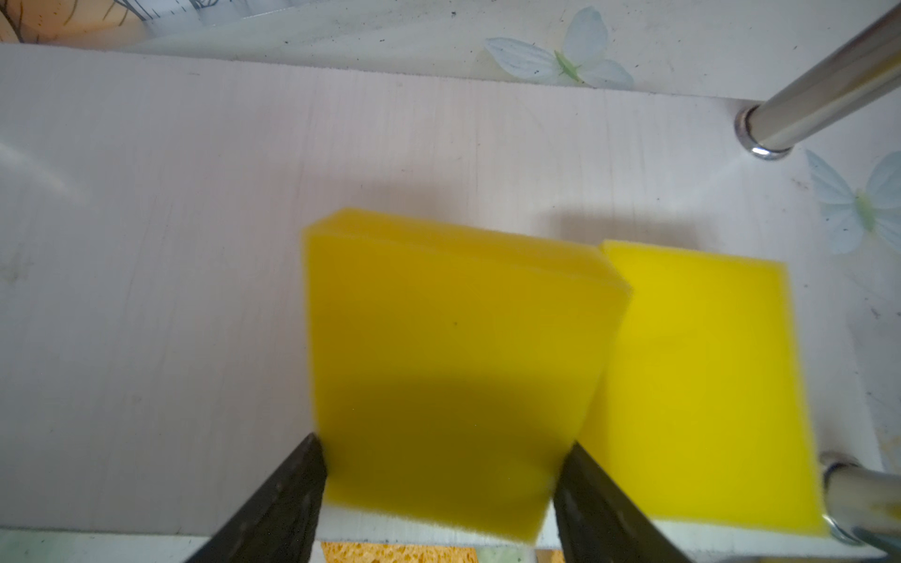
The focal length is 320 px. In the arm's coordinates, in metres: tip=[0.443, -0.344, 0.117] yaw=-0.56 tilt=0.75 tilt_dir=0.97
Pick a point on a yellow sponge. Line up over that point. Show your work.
Yellow sponge: at (453, 331)
Spot straight below the gripper: (436, 454)
Gap right in the picture ≈ 0.003 m
Gap up in the picture ≈ 0.030 m
Picture right, in the arm's axes = (cos(yaw), sin(yaw)) = (cos(-0.56), sin(-0.56)) = (0.847, -0.531)
Picture up, in the arm's axes = (-sin(yaw), cos(yaw)) = (0.531, 0.847)
Move = gap right × picture right + gap up × picture up = 0.003 × (0.847, -0.531) + 0.030 × (0.531, 0.847) = (0.018, 0.024) m
New position = tip + move = (0.443, -0.344) + (0.018, 0.024) = (0.461, -0.320) m
Length of the move = √(0.018² + 0.024²) = 0.030 m
Lined up before the move (within 0.02 m)? 0.030 ≥ 0.02, so no
